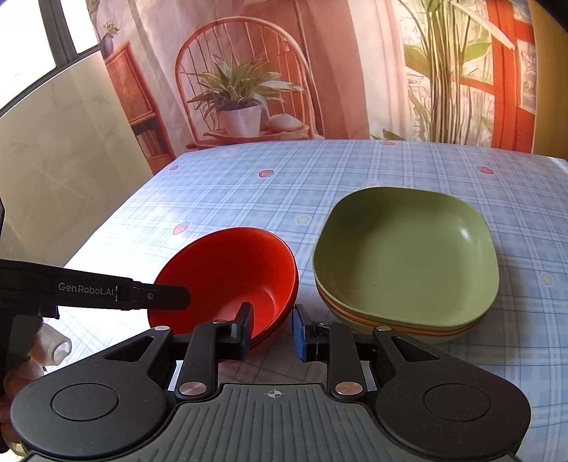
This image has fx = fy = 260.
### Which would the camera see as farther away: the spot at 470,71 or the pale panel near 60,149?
the pale panel near 60,149

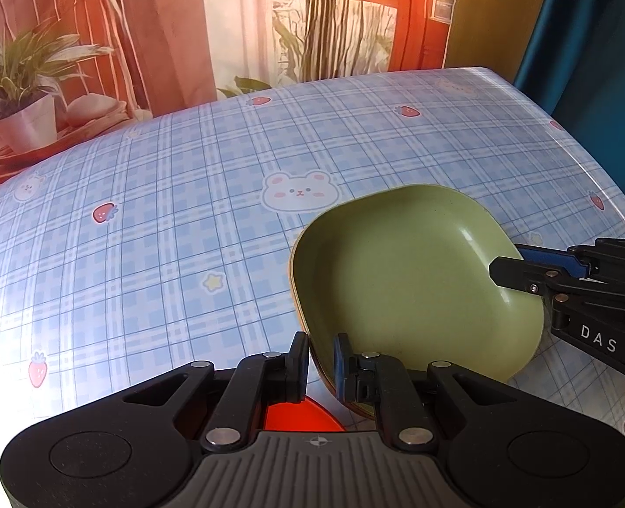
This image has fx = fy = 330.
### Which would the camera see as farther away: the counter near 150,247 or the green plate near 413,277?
the counter

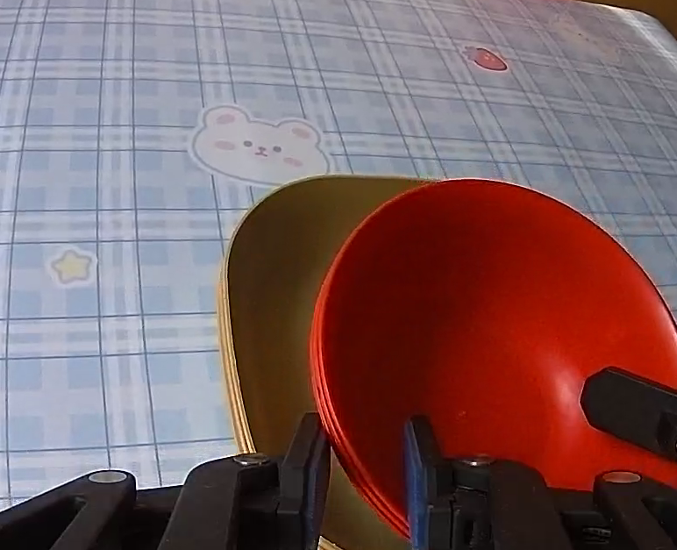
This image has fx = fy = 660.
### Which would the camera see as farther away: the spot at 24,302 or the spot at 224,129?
the spot at 224,129

